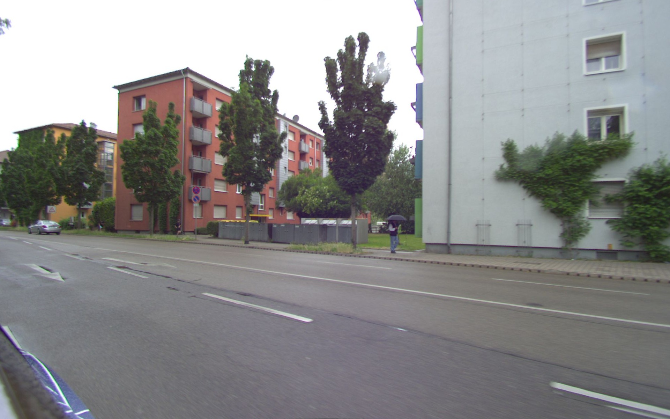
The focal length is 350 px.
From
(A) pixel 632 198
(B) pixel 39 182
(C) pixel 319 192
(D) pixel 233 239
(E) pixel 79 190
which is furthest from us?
(B) pixel 39 182

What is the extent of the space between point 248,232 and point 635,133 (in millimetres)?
19185

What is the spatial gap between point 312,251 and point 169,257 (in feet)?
21.5

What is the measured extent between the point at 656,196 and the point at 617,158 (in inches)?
70.7

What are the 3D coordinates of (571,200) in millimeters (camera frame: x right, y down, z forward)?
(9485, -292, 13656)

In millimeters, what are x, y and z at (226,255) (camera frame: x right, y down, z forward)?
(-4933, 2176, 16629)

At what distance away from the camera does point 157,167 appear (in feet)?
89.0

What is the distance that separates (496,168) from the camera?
15027 mm

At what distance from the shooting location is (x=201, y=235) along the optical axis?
33061 mm

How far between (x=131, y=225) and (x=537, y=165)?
3613cm

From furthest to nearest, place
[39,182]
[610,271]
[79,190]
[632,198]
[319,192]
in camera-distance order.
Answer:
1. [39,182]
2. [79,190]
3. [319,192]
4. [632,198]
5. [610,271]

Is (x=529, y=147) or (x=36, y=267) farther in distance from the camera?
(x=529, y=147)

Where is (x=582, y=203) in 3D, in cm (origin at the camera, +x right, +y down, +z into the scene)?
(983, -19, 1356)

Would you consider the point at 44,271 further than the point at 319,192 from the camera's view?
No

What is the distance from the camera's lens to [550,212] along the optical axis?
46.2 ft

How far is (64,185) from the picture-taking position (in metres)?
37.1

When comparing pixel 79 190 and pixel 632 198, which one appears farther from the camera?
pixel 79 190

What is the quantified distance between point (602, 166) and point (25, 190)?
55878 mm

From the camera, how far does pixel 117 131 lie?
37.3 meters

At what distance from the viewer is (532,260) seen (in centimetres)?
1344

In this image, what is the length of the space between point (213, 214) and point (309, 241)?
1799cm

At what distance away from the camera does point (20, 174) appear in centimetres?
4758

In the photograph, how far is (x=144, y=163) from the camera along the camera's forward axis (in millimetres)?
26999
